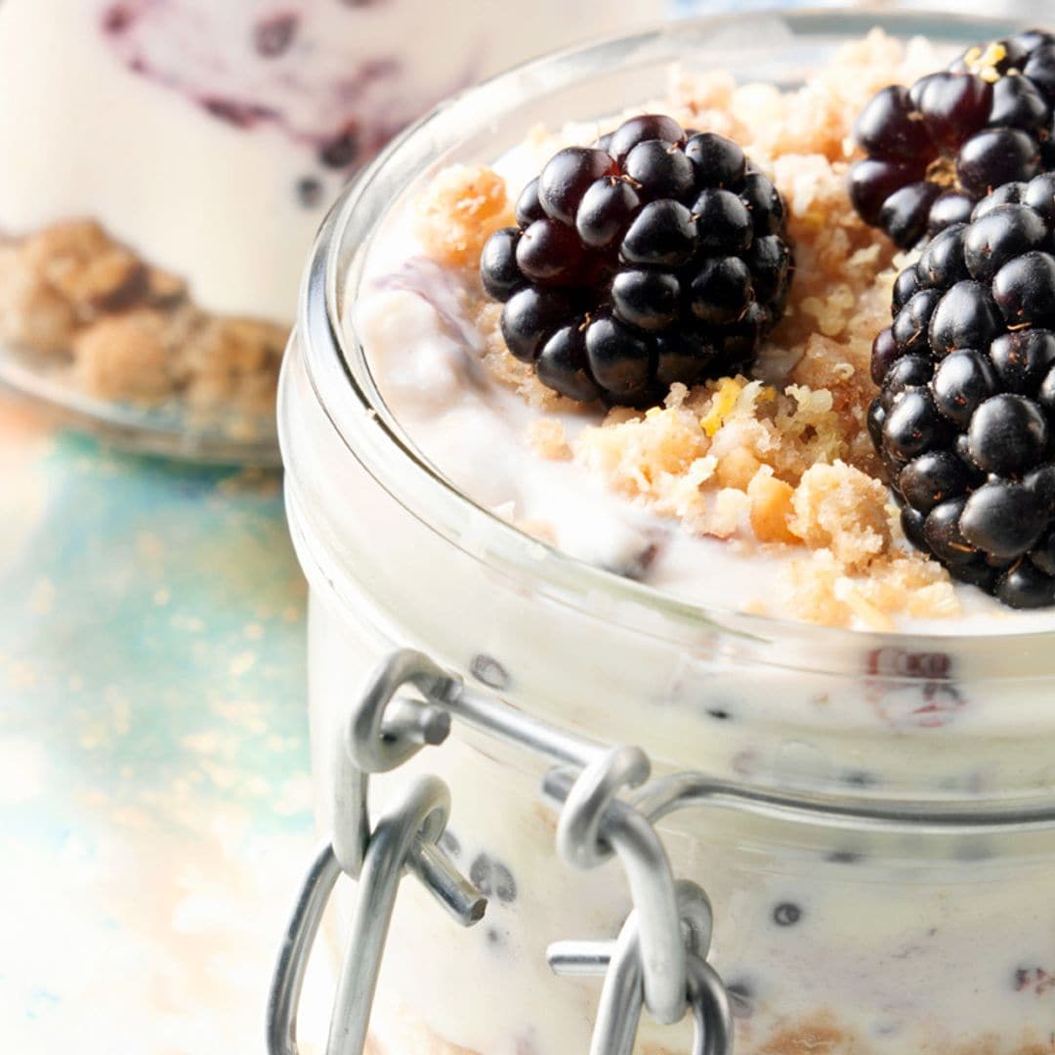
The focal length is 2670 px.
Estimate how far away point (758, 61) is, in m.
0.257
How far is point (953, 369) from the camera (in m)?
0.193
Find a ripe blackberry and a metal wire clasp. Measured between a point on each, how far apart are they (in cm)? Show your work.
Ripe blackberry: at (641, 263), depth ≈ 20.5 cm
Metal wire clasp: at (637, 859), depth ≈ 17.8 cm
Offset in the image plane ≈ 4.2 cm
Depth offset = 20.5 − 17.8 = 2.7 cm
Total distance = √(offset in the image plane² + depth offset²) = √(4.2² + 2.7²) = 5.0 cm
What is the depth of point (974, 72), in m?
0.222
